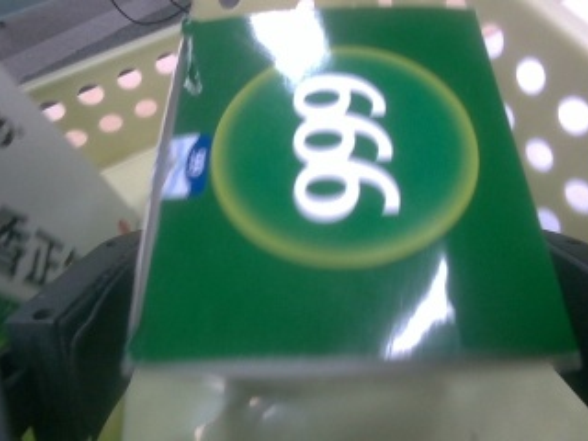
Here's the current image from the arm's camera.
Give me the depth of pixel 416,394. (in cm) Roughly is fine. Just the number. 13
Find a green box. Give the pixel, then the depth in cm. 348,203, 8 cm
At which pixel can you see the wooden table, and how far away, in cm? Wooden table not found.
